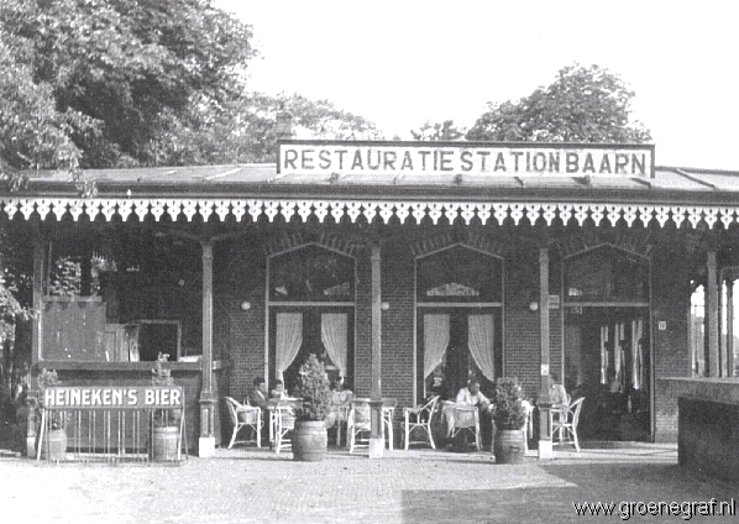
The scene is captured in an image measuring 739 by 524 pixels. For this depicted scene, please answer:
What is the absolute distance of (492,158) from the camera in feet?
52.9

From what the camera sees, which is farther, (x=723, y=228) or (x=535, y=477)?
(x=723, y=228)

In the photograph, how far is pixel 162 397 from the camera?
48.8 feet

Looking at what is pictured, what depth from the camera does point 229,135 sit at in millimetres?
34998

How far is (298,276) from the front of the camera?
1859 centimetres

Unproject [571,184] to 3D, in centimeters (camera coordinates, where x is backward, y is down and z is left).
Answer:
(-1549, -105, -276)

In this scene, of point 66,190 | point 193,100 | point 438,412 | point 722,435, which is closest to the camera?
point 722,435

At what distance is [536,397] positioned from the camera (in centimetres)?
1780

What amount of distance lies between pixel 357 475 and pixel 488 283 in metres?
5.75

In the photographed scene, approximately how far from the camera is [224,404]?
17.6m

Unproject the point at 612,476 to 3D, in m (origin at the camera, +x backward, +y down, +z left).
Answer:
(-13.61, 2.57, -2.91)

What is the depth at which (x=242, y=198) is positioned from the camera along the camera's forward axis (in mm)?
15312

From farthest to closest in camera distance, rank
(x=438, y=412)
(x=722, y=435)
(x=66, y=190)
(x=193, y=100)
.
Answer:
1. (x=193, y=100)
2. (x=438, y=412)
3. (x=66, y=190)
4. (x=722, y=435)

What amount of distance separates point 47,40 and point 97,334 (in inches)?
377

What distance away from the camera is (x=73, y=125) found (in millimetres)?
25155

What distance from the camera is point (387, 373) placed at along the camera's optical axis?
1845 cm

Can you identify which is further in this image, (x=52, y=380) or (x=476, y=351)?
(x=476, y=351)

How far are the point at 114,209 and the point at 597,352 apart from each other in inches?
329

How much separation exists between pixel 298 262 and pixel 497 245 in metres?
3.25

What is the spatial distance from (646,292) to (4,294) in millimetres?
9997

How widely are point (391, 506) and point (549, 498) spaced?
5.67 ft

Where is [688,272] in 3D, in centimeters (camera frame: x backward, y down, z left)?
(-1845, 17, -519)
